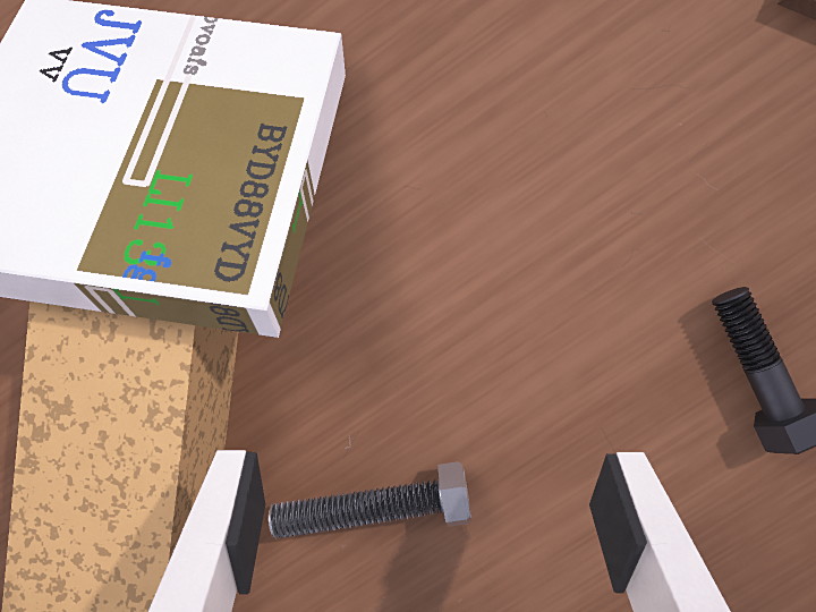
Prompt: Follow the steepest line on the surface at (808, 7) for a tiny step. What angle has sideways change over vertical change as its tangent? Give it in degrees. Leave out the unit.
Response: 0

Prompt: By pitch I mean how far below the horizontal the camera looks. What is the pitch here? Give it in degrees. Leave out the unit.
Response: 85

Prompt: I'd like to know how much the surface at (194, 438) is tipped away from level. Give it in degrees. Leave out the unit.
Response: 90

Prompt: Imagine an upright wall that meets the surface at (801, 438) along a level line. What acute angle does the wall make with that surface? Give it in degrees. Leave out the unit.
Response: 90

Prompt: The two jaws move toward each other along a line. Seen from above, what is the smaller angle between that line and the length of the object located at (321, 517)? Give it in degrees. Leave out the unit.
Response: 11

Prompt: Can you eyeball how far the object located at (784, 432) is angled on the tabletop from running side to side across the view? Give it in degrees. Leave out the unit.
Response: 64

